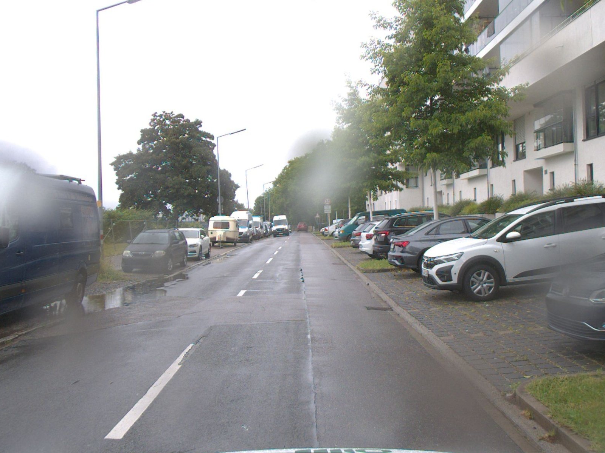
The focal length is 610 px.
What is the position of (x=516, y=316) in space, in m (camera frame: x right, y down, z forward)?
(3.26, 1.31, 9.25)

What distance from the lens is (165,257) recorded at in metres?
22.0

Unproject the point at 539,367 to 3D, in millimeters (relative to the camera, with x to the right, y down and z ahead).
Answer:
(2460, 1402, 6311)

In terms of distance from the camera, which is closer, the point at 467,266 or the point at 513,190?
the point at 467,266

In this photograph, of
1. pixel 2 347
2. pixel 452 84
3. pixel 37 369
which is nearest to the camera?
pixel 37 369

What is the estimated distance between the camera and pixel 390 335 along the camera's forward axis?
861 centimetres

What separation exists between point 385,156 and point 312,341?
31.8m

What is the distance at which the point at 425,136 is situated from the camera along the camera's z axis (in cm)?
1746

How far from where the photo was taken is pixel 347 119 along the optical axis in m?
35.9

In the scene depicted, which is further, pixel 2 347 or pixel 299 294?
pixel 299 294

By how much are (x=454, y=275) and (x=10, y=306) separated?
7.53 meters

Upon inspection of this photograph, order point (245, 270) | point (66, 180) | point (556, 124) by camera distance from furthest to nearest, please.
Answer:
1. point (556, 124)
2. point (245, 270)
3. point (66, 180)

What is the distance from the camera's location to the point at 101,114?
20.1m

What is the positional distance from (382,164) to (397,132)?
17528 mm

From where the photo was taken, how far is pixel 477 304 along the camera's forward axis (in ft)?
35.8

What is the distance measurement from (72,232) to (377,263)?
10.1 meters

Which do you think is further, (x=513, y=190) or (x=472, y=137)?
(x=513, y=190)

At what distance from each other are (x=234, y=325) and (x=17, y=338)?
11.2 ft

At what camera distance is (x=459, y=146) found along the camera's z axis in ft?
57.4

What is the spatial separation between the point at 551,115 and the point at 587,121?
4.26m

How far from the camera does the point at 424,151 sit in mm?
17805

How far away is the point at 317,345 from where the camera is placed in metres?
7.86

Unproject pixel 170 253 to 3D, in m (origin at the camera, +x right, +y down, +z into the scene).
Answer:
(-4.78, 0.93, 22.14)
